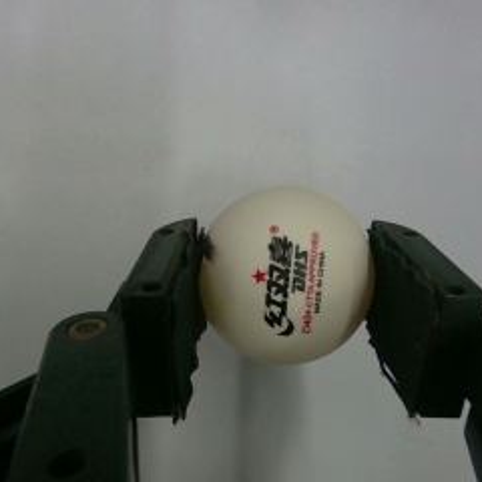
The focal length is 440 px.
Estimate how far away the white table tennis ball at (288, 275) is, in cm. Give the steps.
Real size: about 3.2 cm
Opposite edges: (201, 275), (372, 275)
Size in the image = 372 - 201 = 171 px
Distance = focal length * real size / size in the image = 440 * 3.2 / 171 = 8.2 cm
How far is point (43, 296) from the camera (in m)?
0.141
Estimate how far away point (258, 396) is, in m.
0.142
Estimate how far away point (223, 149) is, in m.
0.148
